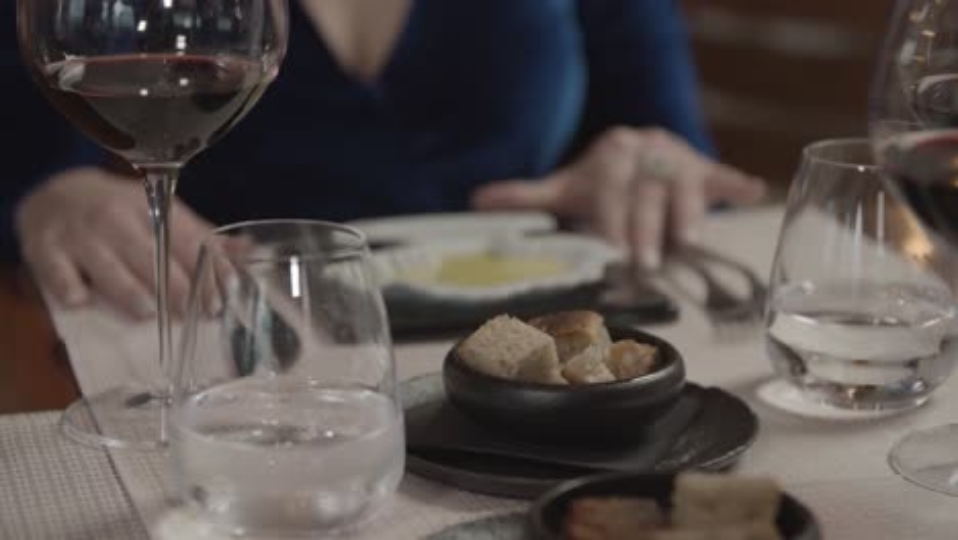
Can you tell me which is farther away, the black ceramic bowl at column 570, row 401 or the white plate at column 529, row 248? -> Of the black ceramic bowl at column 570, row 401 and the white plate at column 529, row 248, the one farther from the camera is the white plate.
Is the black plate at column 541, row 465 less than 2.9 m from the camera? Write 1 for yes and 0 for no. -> 1
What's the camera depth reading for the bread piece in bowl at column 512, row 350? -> The bread piece in bowl at column 512, row 350 lies at roughly 1.20 m from the camera.
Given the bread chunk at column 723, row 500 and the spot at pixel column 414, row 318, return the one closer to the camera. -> The nearer to the camera, of the bread chunk at column 723, row 500 and the spot at pixel column 414, row 318, is the bread chunk at column 723, row 500.
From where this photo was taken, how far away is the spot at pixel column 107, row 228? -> The spot at pixel column 107, row 228 sits 1.63 m from the camera.
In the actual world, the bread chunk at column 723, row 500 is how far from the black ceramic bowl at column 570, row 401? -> The bread chunk at column 723, row 500 and the black ceramic bowl at column 570, row 401 sit about 0.14 m from each other.
